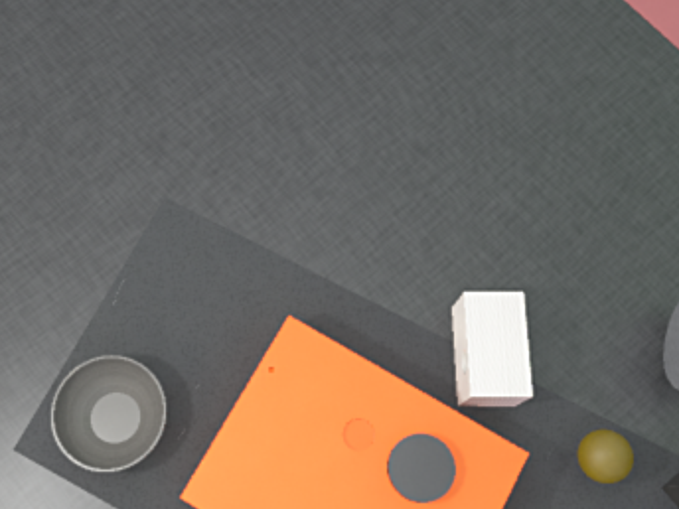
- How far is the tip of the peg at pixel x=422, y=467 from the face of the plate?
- 0.4 inches
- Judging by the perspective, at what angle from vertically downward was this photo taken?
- 17°
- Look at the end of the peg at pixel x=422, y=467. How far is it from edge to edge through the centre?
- 2.1 inches
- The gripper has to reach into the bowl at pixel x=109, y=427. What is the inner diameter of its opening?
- 3.5 inches
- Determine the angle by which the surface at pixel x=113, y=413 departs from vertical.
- 90°
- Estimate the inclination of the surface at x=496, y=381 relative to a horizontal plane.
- 0°
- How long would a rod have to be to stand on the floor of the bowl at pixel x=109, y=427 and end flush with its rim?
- 1.3 inches
